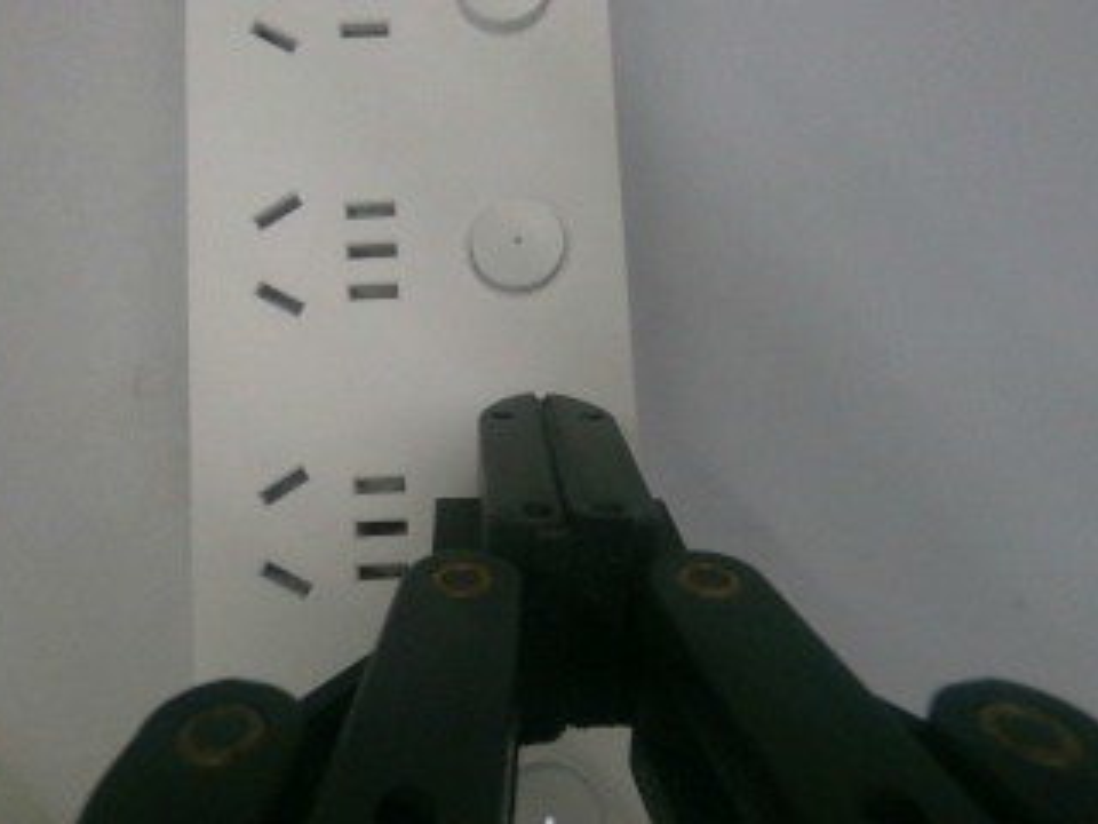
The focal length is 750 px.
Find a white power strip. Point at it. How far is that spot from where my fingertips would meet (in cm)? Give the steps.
Where the fingertips would meet: pixel (517, 455), depth: about 11.2 cm
White power strip: pixel (406, 262), depth: about 11.4 cm
Forward = object depth - fingertip depth = 11.4 - 11.2 = 0.2 cm
Right of the fingertips: about -1.7 cm
Down from the fingertips: about -2.9 cm
Distance = sqrt(forward^2 + right^2 + down^2) = sqrt(0.2^2 + (-1.7)^2 + (-2.9)^2) = 3.4 cm
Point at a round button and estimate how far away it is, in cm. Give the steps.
Location: (516, 231)
Opposite edges: (471, 245), (564, 245)
Apparent size = 564 - 471 = 93 px
True size: about 1.4 cm
Distance = focal length * true size / apparent size = 750 * 1.4 / 93 = 11.3 cm
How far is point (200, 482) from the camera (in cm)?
11.1
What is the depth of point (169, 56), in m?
0.15
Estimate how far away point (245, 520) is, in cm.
11.0
